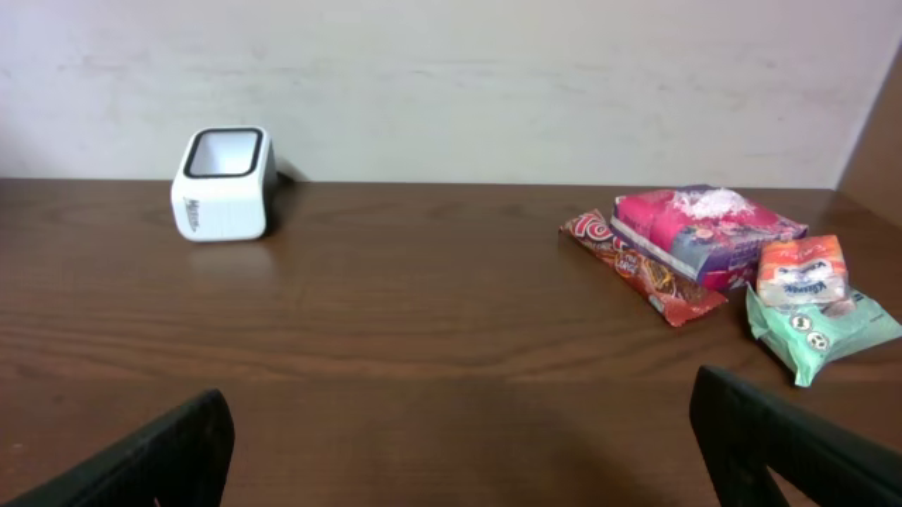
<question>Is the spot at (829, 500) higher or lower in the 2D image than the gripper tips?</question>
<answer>In the 2D image, the spot at (829, 500) appears lower than the gripper tips.</answer>
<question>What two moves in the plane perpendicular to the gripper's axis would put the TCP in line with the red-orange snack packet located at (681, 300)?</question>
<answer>It's 19.2 centimetres to the right and 12.2 centimetres down in the gripper's frame.</answer>
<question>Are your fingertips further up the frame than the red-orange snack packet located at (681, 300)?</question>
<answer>No.</answer>
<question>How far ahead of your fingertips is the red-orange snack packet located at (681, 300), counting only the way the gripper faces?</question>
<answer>Approximately 25.5 centimetres.</answer>
